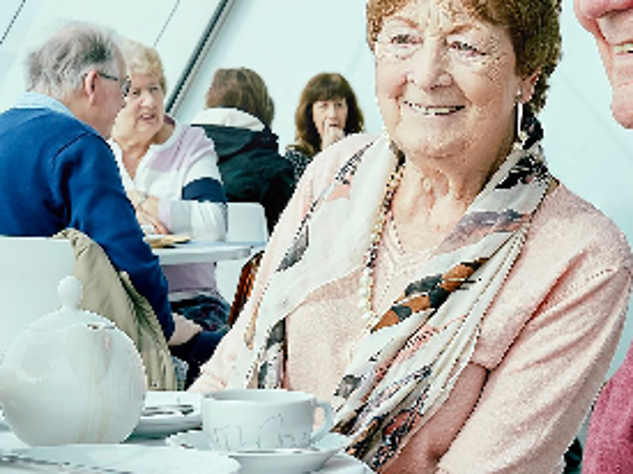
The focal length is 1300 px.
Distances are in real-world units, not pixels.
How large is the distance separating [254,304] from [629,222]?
4.48 m

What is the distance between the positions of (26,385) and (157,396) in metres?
0.42

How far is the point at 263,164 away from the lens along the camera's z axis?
18.7 ft

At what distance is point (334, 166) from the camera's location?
2.26 metres

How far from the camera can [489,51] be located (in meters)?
1.94

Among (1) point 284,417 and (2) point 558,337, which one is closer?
(1) point 284,417

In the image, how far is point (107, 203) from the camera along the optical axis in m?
3.17

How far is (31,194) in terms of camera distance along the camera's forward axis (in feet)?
10.2

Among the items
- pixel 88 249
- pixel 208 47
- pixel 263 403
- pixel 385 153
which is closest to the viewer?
pixel 263 403

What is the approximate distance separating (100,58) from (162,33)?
7077mm

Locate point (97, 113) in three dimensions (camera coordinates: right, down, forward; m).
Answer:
(-0.64, -0.36, 3.81)

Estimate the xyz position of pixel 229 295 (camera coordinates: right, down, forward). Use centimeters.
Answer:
(-40, 26, 590)

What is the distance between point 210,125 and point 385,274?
381cm

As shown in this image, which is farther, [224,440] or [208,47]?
[208,47]

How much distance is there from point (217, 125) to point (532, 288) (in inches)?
159

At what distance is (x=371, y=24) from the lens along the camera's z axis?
81.8 inches

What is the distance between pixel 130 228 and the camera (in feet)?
10.5

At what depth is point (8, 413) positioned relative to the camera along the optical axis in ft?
4.59

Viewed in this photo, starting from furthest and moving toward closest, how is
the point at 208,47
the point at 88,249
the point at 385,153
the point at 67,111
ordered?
1. the point at 208,47
2. the point at 67,111
3. the point at 88,249
4. the point at 385,153

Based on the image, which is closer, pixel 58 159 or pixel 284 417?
pixel 284 417

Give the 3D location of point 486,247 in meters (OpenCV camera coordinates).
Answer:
(0.24, 0.01, 1.86)

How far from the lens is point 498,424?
1.78 meters

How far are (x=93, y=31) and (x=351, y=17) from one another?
18.6 ft
